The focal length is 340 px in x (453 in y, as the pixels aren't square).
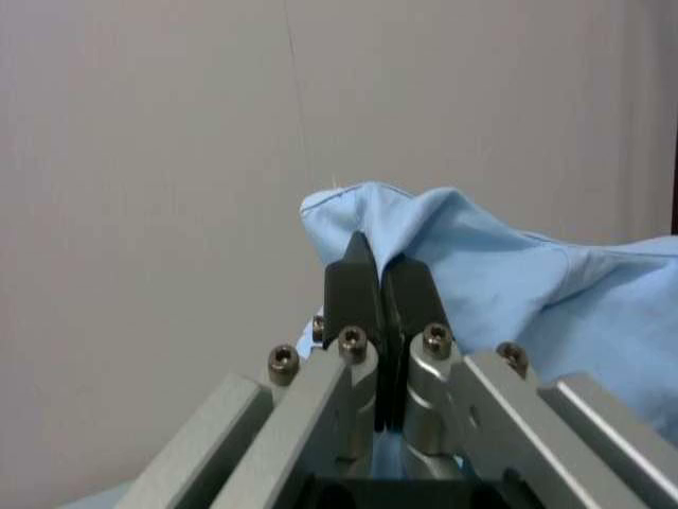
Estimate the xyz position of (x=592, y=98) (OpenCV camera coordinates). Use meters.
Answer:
(0.538, -0.249, 0.714)

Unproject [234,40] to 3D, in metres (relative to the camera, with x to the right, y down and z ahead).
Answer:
(-0.169, -0.269, 0.569)

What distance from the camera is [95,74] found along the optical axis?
0.538 metres

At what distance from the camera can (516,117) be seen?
2.260 ft

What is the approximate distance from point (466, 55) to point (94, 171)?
67.2cm

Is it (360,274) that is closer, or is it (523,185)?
(360,274)

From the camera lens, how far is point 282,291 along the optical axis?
668 millimetres

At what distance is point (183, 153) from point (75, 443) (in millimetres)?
453

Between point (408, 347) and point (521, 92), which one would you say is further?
point (521, 92)

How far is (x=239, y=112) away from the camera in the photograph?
1.938ft

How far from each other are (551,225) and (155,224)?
0.802 metres

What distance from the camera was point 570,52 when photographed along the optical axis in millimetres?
688

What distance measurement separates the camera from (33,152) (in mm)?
537

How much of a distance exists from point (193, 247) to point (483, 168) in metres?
0.575

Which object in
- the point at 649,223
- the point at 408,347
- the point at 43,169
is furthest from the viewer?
the point at 649,223

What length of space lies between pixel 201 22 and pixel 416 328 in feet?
1.964

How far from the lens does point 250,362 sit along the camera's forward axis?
2.226 ft

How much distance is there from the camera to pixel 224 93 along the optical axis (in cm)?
58.0

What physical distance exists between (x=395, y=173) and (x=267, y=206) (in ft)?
0.808

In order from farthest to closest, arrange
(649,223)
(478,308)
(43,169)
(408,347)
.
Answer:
(649,223)
(43,169)
(478,308)
(408,347)

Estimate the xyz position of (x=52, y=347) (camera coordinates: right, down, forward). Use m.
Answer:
(-0.496, 0.118, 0.595)

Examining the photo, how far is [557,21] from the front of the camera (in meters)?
0.672
